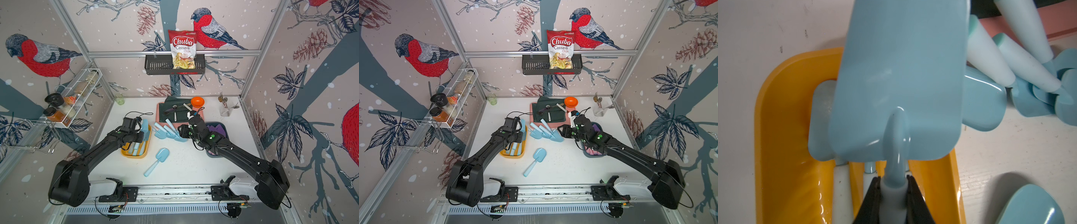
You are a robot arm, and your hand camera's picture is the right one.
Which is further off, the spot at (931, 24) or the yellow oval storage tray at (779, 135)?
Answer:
yellow oval storage tray at (779, 135)
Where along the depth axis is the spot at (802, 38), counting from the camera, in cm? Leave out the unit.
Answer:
17.9
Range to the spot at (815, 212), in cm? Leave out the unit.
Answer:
15.3
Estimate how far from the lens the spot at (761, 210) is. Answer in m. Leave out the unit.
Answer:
0.102
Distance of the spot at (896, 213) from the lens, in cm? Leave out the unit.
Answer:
7.6
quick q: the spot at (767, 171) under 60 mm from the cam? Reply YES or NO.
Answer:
NO
